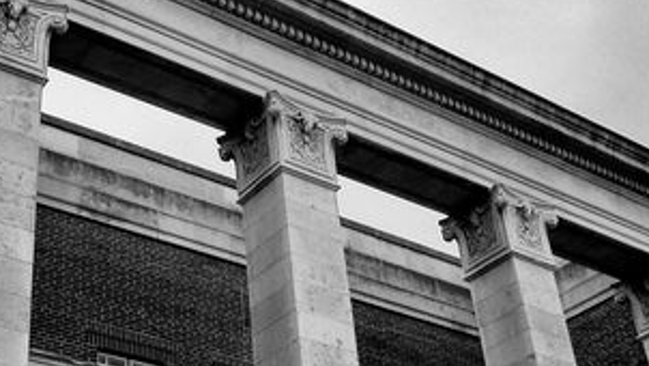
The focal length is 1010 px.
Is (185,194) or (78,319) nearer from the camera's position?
(78,319)

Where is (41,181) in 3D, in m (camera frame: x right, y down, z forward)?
(-4.70, -0.03, 16.36)

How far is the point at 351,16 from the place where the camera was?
15471mm

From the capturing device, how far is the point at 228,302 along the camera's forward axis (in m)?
18.1

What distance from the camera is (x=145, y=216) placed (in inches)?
694

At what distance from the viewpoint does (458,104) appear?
16845mm

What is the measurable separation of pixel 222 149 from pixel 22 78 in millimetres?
3798

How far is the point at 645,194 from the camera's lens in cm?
1952

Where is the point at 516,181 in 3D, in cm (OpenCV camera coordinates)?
(311, 0, 1723)

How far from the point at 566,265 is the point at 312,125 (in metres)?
11.6

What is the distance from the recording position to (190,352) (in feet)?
55.3

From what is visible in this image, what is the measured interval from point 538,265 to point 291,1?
5.66m

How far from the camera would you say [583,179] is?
18520 millimetres

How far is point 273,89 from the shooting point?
1430 cm

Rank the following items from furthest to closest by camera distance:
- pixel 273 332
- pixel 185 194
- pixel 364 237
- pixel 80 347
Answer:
pixel 364 237, pixel 185 194, pixel 80 347, pixel 273 332

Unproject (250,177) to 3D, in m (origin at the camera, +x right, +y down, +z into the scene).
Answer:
(-1.04, -0.07, 13.99)

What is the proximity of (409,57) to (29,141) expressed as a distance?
7.08 metres

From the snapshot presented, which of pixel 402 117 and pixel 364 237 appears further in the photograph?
pixel 364 237

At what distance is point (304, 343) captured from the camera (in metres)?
12.3

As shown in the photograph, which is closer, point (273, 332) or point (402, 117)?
point (273, 332)

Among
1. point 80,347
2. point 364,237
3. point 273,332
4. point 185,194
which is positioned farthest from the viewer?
point 364,237

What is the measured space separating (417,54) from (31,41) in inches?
265

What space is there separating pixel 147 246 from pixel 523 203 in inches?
249
